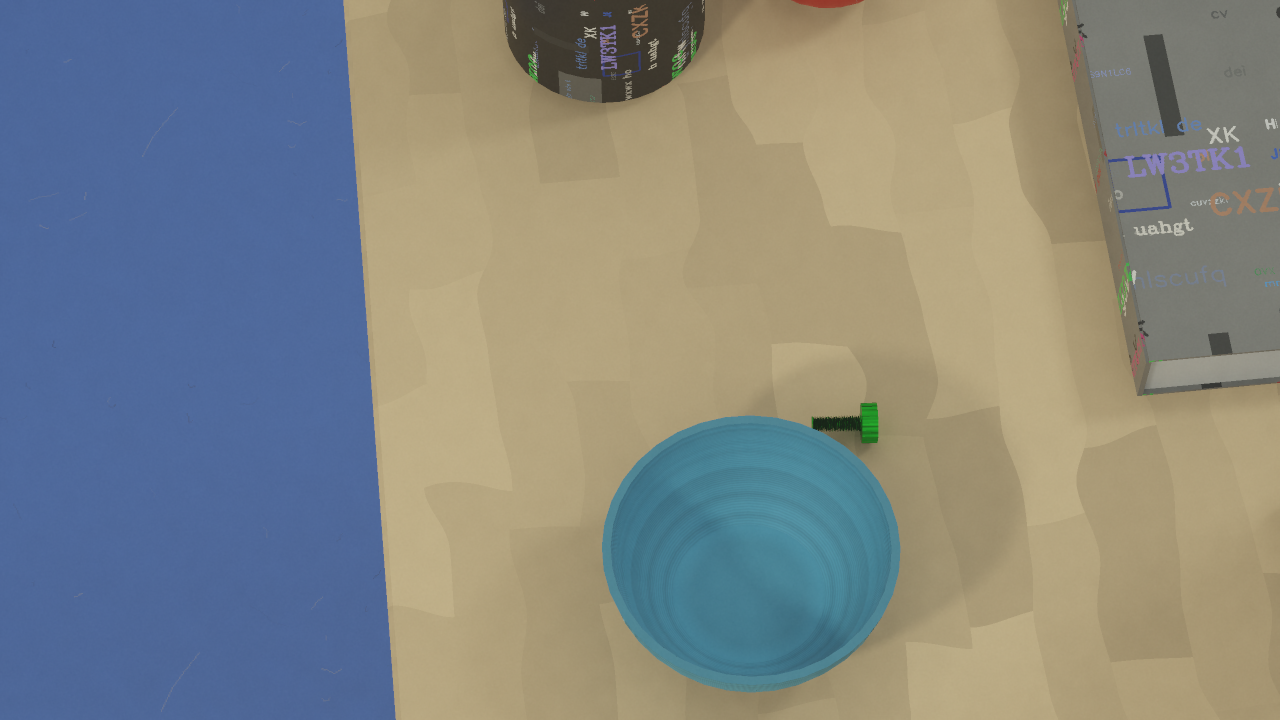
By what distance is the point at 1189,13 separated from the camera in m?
1.176

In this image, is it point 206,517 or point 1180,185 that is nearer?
point 1180,185

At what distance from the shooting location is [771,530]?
1.096 metres

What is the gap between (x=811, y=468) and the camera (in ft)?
3.556

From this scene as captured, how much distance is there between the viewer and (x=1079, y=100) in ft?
3.884

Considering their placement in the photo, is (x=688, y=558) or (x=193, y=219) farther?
(x=193, y=219)

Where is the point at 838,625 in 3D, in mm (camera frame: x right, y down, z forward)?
(68, 91, 1070)

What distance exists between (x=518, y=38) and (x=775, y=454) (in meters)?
0.200

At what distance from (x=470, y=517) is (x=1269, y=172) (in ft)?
1.040

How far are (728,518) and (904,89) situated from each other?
0.198 m

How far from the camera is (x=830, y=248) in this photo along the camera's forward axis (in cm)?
115.7

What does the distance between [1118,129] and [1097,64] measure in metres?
0.029

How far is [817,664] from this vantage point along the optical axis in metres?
1.031

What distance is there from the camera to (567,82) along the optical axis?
3.854 feet

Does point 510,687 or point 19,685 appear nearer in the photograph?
point 510,687

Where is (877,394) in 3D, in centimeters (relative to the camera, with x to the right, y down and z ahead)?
(8.6, 1.2, 112.7)

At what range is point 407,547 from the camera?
109.9cm
